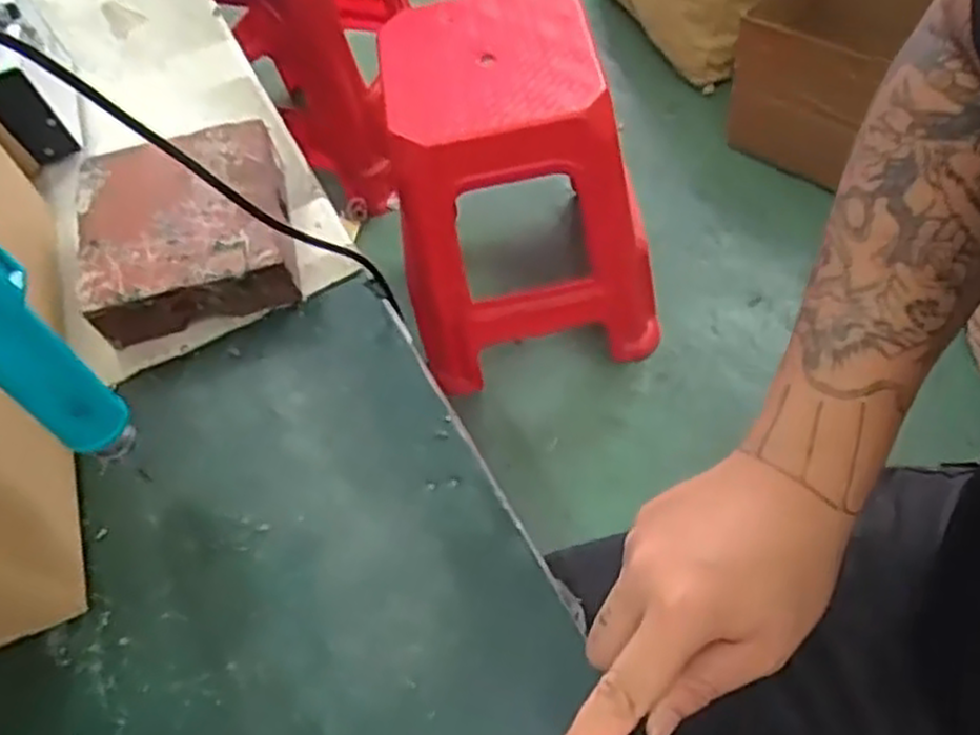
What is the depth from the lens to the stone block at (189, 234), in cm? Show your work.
Edge pixels: (77, 261), (286, 208)
Actual size parallel to the image plane ≈ 14.9 cm
Size in the image = sqrt((286 - 77)^2 + (261 - 208)^2) = 216 px
Focal length ≈ 830 px
Depth = focal length * actual size / size in the image = 830 * 14.9 / 216 = 57.3 cm
